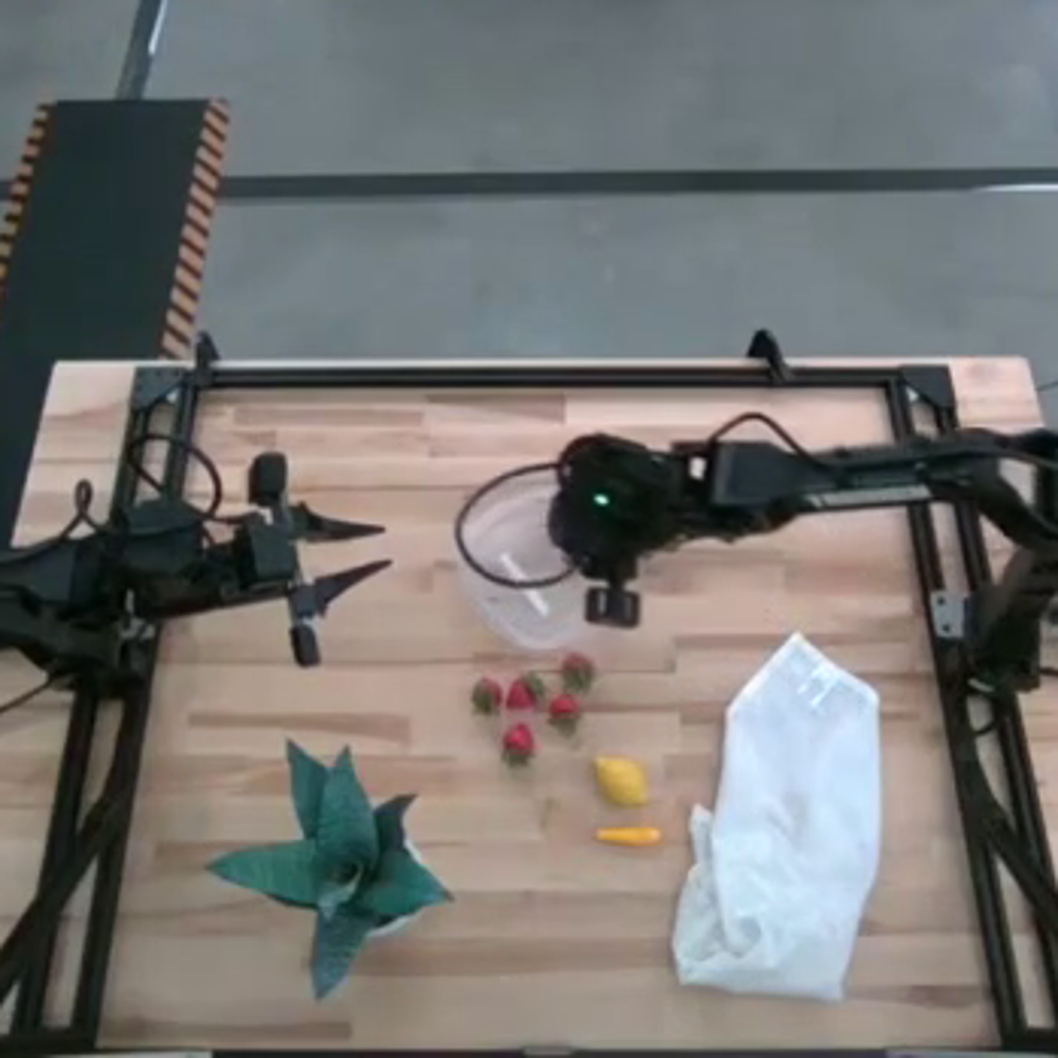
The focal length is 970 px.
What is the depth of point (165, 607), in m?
0.80
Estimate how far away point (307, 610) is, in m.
0.82
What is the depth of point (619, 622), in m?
0.91
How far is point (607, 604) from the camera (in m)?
0.91
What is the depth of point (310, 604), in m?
0.82
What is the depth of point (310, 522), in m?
0.83
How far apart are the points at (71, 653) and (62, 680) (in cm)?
4.9
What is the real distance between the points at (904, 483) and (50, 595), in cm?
66.8
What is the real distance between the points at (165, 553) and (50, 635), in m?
0.24
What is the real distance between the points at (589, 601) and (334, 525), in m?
0.25
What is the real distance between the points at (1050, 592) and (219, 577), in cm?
69.2
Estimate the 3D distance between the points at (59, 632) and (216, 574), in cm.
19.6
